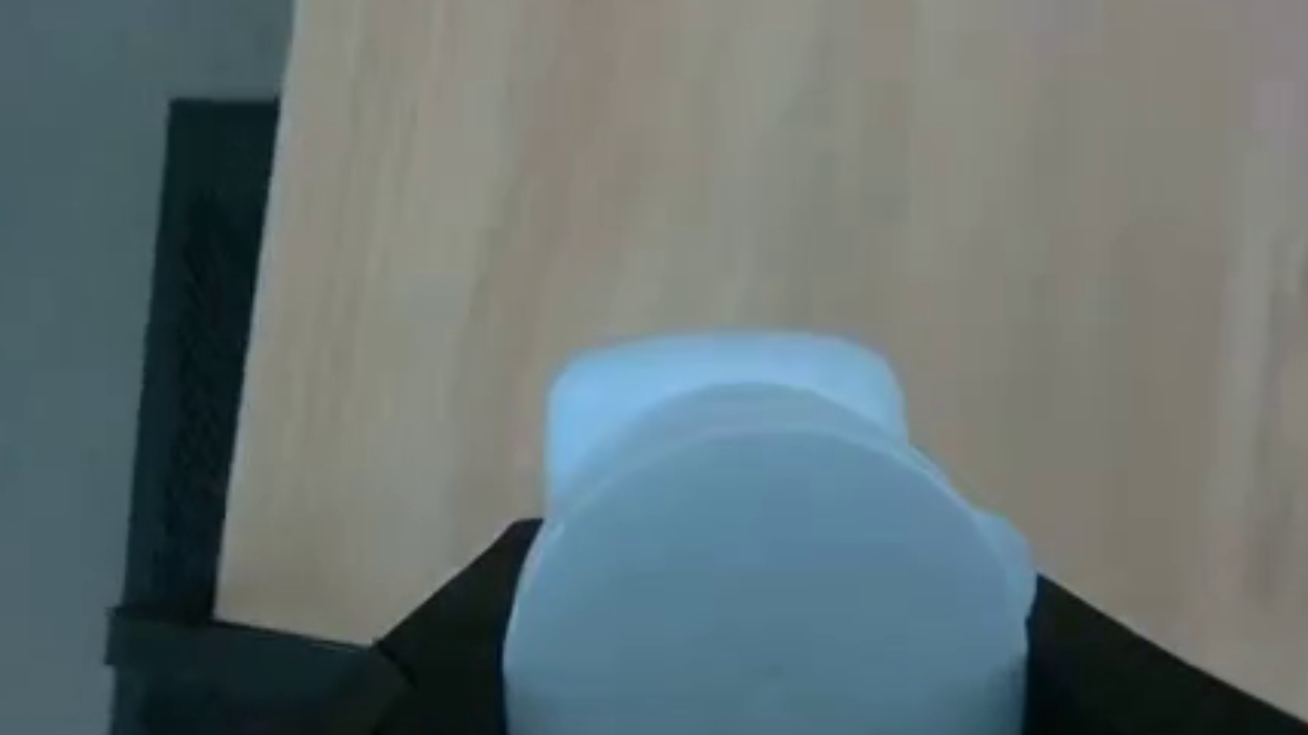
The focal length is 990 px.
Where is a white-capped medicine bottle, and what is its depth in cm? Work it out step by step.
Location: (766, 660)
Opposite edges: (507, 632), (1025, 632)
Size in the image = 1025 - 507 = 518 px
Actual size ~ 4.0 cm
Depth = focal length * actual size / size in the image = 990 * 4.0 / 518 = 7.6 cm
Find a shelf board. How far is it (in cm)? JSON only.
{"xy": [922, 111], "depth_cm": 19.5}
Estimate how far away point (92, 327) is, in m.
1.331
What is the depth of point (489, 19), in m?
0.211
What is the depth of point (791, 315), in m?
0.198
